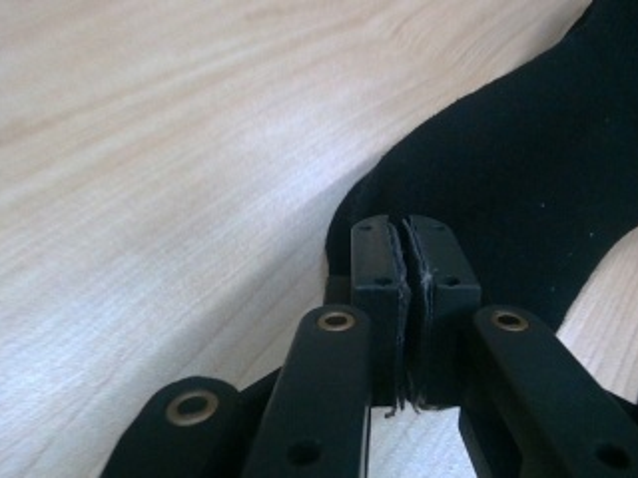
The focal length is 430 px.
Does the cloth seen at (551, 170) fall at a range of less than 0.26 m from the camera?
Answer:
yes
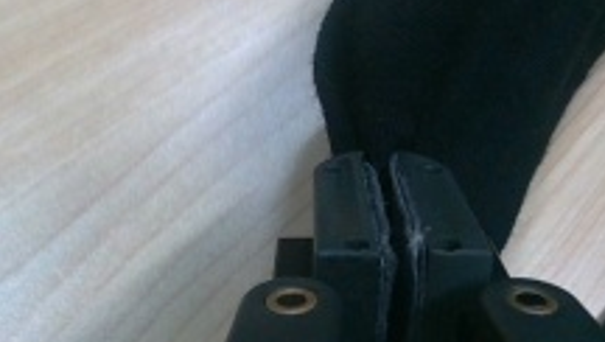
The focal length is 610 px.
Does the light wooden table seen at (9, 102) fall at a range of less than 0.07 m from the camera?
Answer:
no
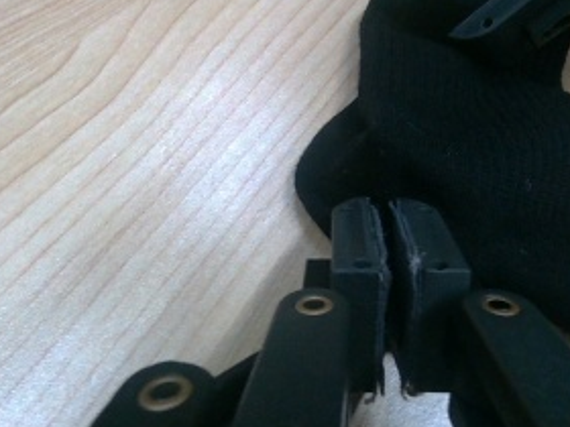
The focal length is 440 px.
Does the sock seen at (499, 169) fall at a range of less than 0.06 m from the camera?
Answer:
no
